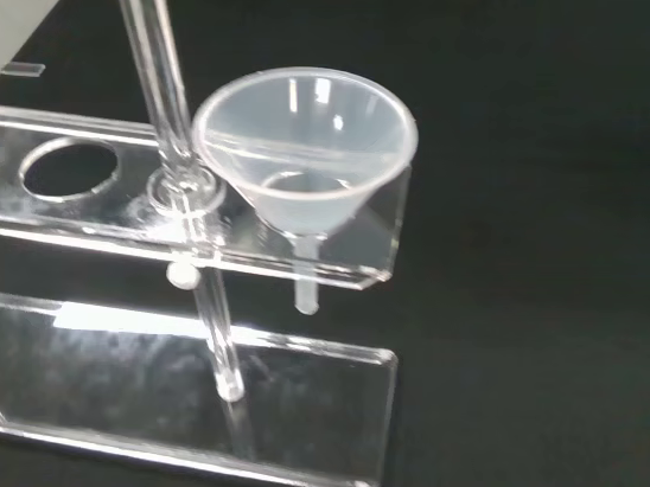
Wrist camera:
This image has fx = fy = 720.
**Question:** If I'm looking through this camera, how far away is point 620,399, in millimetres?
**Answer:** 451mm

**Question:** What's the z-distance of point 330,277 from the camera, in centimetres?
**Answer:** 30.1cm

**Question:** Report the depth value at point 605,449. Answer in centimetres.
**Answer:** 42.8cm

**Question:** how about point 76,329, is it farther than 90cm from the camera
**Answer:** no

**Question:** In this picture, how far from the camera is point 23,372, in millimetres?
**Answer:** 476mm

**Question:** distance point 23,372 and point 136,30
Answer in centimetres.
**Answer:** 29.1cm

